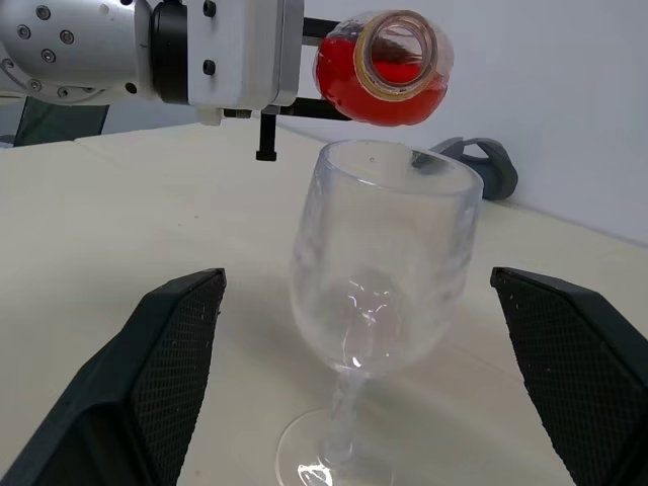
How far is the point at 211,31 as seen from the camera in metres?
0.15

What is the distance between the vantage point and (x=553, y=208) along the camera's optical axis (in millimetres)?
596

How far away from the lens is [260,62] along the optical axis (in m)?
0.15

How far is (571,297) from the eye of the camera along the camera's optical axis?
7.6cm

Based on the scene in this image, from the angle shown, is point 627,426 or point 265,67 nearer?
point 627,426

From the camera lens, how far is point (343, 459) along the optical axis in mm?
231

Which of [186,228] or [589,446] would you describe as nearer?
[589,446]

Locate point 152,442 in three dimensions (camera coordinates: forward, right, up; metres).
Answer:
(0.062, -0.026, -0.031)

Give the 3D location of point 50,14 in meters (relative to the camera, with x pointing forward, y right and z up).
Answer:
(0.176, -0.121, 0.102)

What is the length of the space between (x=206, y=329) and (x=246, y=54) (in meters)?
0.10

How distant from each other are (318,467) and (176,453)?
0.598 feet

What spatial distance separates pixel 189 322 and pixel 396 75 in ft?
0.43

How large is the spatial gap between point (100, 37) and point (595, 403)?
22.1 cm

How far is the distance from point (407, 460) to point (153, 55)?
10.19 inches

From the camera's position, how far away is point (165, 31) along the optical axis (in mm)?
182

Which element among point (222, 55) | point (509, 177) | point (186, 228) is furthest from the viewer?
point (509, 177)

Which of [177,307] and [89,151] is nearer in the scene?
[177,307]

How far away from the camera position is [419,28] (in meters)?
0.15

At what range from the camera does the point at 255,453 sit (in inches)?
9.04

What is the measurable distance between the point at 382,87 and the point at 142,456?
0.497ft

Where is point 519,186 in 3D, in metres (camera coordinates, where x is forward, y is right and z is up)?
(0.616, 0.308, 0.087)

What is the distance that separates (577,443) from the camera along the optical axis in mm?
70

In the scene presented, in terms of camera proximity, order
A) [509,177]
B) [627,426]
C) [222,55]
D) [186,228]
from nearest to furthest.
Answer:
[627,426], [222,55], [186,228], [509,177]
